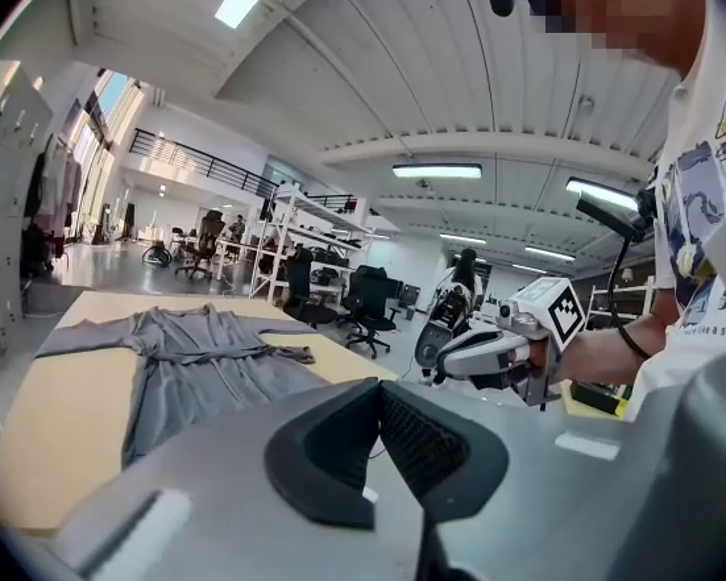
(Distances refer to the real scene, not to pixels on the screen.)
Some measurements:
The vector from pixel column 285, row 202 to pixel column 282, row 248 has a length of 0.90 m.
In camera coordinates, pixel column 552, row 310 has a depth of 0.17 m.
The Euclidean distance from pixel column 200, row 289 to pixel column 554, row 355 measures 3.59 m.
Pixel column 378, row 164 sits 2.97 m from the camera.
